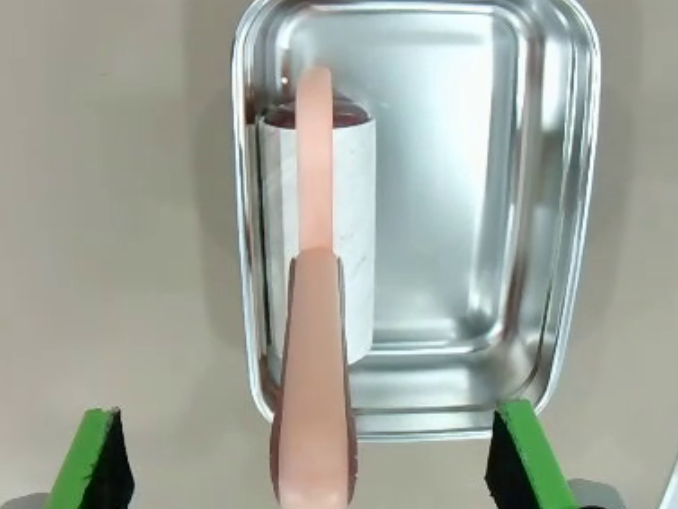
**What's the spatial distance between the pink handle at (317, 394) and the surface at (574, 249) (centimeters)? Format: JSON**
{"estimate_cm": 13.9}

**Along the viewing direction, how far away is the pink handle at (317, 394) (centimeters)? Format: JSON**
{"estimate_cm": 14.1}

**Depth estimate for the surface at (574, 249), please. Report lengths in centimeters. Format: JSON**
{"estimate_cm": 23.8}

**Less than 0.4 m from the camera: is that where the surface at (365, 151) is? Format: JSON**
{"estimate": true}

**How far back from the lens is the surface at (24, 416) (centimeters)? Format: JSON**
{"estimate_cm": 33.1}

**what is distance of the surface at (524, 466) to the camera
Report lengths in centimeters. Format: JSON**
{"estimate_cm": 11.5}

